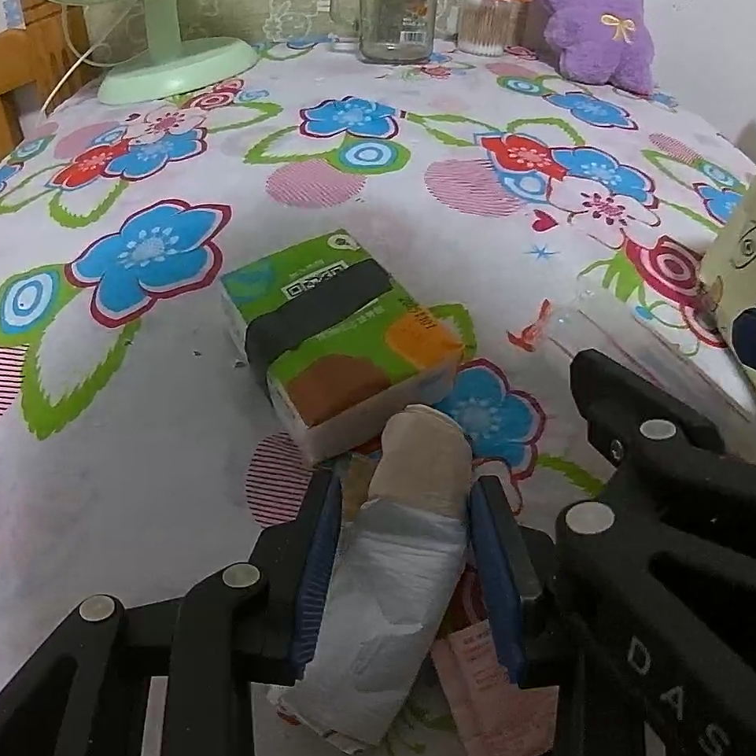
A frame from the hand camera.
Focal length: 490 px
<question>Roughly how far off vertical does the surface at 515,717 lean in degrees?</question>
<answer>80°</answer>
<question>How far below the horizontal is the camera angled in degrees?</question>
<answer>52°</answer>
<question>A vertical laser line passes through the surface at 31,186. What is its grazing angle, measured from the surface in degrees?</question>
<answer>90°</answer>
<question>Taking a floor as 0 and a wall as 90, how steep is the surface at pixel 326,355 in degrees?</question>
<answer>2°</answer>
